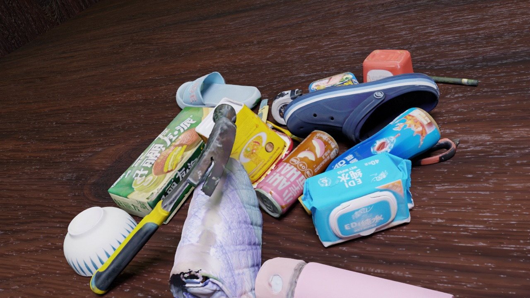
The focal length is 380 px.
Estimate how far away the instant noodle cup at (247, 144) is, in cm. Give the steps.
Edge pixels: (212, 110), (274, 167)
True size parallel to the image plane ≈ 13.7 cm
Size in pixels = √((274 − 212)² + (167 − 110)²) = 84 px
Distance from the camera = focal length × true size / size in pixels = 380 × 13.7 / 84 = 62.0 cm
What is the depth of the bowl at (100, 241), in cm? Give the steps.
Edge pixels: (123, 210), (72, 268)
True size parallel to the image plane ≈ 12.4 cm
Size in pixels = √((123 − 72)² + (268 − 210)²) = 77 px
Distance from the camera = focal length × true size / size in pixels = 380 × 12.4 / 77 = 61.2 cm
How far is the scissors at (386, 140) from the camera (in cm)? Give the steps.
Edge pixels: (332, 160), (455, 154)
True size parallel to the image plane ≈ 19.8 cm
Size in pixels = √((455 − 332)² + (160 − 154)²) = 123 px
Distance from the camera = focal length × true size / size in pixels = 380 × 19.8 / 123 = 61.2 cm
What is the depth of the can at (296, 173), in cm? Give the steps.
Edge pixels: (261, 208), (332, 137)
True size parallel to the image plane ≈ 15.4 cm
Size in pixels = √((332 − 261)² + (208 − 137)²) = 100 px
Distance from the camera = focal length × true size / size in pixels = 380 × 15.4 / 100 = 58.5 cm
